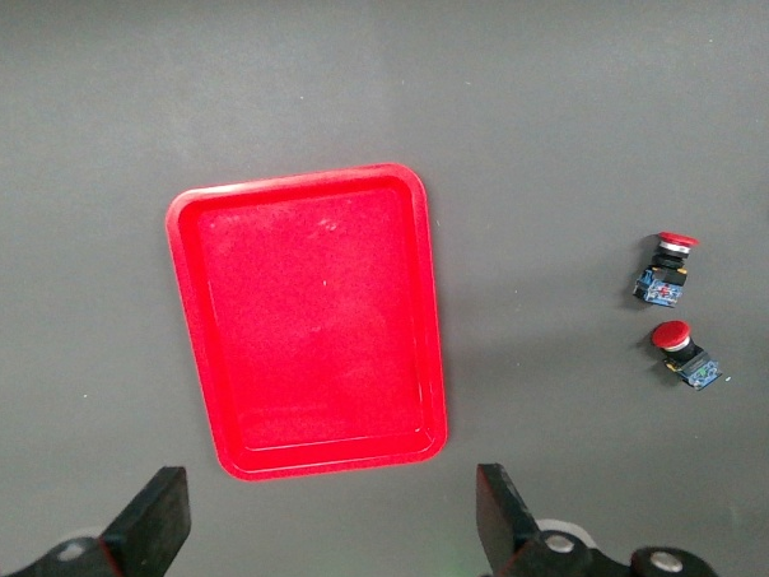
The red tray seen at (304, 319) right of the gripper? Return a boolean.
false
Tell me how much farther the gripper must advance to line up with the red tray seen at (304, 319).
39.2 centimeters in the pointing direction.
